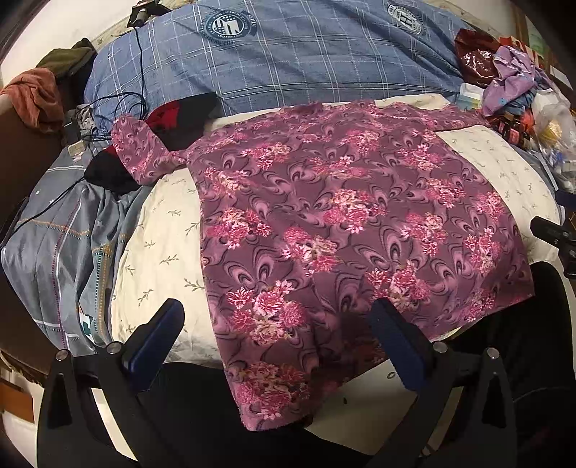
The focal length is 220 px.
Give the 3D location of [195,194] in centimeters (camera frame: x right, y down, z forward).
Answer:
(-11.3, -5.8, 28.1)

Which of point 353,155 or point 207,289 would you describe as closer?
point 207,289

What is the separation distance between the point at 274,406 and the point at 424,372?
0.410 feet

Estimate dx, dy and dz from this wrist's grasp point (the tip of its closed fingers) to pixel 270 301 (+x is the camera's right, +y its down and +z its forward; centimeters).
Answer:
(-0.7, 2.0, 5.1)

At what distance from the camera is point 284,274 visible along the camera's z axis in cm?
19.1

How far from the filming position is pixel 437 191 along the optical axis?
0.213 metres

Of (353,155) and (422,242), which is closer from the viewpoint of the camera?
(422,242)

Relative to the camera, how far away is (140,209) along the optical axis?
1.029ft

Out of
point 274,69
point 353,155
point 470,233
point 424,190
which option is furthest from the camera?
point 274,69

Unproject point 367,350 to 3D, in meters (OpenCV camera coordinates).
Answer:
(0.086, 0.111, 0.186)

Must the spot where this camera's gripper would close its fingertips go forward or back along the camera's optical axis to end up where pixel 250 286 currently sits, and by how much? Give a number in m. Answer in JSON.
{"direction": "forward", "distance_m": 0.060}

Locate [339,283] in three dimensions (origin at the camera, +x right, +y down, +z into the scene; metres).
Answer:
(0.050, 0.039, 0.179)

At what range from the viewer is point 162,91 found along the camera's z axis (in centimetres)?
44.0

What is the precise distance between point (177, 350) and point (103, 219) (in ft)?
0.917

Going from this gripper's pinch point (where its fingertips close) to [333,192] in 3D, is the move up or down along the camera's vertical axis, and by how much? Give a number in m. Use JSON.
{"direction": "up", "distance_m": 0.084}

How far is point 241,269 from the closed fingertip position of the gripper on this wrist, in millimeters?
77

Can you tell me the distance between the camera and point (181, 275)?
0.210 metres

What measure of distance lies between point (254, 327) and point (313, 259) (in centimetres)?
7.6

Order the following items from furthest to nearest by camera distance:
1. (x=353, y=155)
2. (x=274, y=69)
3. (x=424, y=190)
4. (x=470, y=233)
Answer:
1. (x=274, y=69)
2. (x=353, y=155)
3. (x=424, y=190)
4. (x=470, y=233)

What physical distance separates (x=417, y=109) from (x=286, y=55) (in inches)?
13.46

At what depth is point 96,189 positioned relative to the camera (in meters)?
0.336

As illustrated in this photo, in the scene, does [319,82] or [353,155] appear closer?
[353,155]

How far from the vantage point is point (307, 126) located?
13.44 inches

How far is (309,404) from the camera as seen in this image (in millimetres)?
144

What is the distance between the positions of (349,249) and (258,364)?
12.2 centimetres

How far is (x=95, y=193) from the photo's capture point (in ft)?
1.077

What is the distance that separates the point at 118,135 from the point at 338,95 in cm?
54.5
